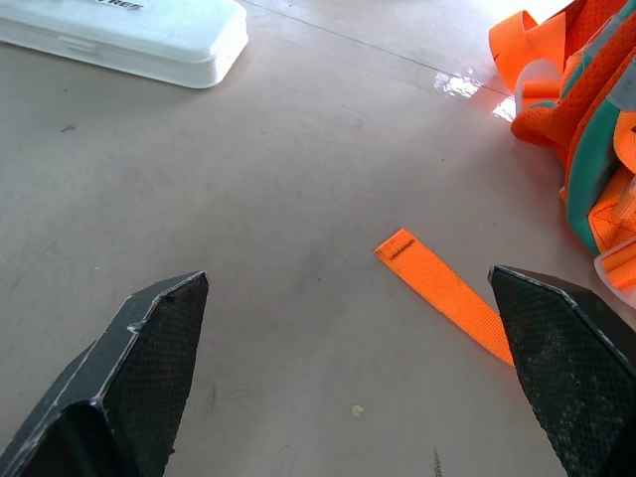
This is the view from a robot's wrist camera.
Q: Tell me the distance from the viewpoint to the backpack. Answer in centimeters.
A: It's 20.7 centimeters away.
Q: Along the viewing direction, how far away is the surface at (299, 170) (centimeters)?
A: The surface at (299, 170) sits about 22.9 centimeters away.
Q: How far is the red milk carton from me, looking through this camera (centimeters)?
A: This image doesn't seem to have a red milk carton in it.
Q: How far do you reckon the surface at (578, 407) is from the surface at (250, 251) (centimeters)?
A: That's roughly 14.7 centimeters.
